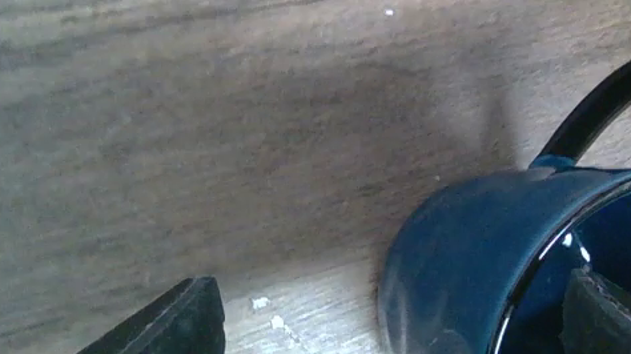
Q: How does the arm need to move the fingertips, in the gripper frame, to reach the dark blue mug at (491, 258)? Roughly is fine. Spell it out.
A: Right: two centimetres / up: zero centimetres / forward: one centimetre
